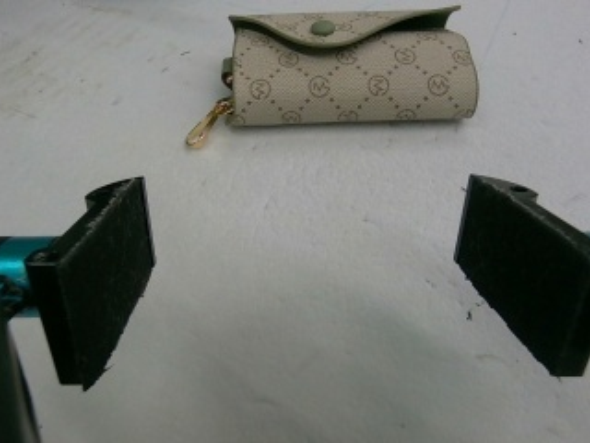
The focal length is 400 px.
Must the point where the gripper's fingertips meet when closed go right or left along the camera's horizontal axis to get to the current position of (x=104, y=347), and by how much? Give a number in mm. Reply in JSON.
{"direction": "left", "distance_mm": 41}

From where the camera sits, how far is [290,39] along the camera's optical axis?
0.164 meters

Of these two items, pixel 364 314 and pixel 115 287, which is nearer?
pixel 115 287

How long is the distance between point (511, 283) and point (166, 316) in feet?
0.321

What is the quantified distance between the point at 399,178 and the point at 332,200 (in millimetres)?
29

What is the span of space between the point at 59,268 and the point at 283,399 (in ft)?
0.238

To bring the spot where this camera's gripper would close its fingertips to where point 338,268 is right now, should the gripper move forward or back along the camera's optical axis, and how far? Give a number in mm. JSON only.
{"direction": "forward", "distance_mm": 25}

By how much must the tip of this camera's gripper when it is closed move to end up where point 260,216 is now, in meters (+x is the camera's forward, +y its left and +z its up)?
(0.038, 0.015, 0.010)

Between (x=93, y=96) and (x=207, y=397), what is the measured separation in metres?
0.160

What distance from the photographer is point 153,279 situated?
135mm

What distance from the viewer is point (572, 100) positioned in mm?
188

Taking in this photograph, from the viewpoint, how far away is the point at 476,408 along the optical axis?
0.110m

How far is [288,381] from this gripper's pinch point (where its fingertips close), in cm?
3.8

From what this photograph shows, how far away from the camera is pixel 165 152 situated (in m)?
0.172

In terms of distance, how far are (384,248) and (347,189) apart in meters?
0.029

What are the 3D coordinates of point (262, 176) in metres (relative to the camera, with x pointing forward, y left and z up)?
(0.163, 0.013, 0.018)

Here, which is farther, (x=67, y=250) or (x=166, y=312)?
(x=166, y=312)

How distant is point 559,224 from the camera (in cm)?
7.9

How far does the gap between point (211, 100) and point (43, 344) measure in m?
0.128

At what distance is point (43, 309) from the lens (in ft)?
0.220

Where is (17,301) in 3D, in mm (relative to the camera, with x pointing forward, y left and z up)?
(71, 52, -15)

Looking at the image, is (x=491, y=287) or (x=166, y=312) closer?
(x=491, y=287)

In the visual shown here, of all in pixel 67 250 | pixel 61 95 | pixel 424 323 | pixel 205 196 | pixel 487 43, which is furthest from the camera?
pixel 487 43

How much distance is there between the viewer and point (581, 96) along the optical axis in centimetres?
18.9

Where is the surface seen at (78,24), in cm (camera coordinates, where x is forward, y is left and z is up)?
(23.8, 13.4, 12.1)

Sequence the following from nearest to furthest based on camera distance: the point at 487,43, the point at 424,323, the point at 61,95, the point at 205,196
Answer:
1. the point at 424,323
2. the point at 205,196
3. the point at 61,95
4. the point at 487,43

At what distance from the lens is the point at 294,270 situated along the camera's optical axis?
0.137 metres
